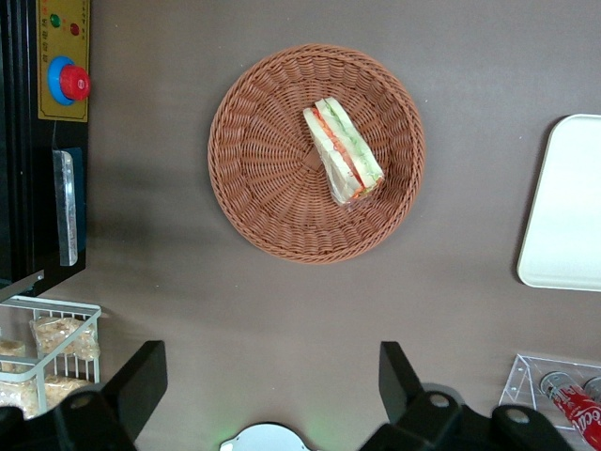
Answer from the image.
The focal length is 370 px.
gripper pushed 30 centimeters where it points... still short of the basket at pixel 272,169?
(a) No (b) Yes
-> (b)
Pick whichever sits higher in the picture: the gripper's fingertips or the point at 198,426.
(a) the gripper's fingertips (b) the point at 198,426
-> (a)
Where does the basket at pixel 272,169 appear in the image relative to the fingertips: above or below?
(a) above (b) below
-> (a)
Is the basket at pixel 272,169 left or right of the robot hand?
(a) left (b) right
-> (a)
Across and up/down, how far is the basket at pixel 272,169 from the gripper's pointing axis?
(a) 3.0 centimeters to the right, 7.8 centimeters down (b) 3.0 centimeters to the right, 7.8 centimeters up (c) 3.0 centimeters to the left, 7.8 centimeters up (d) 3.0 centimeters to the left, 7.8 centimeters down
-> (c)
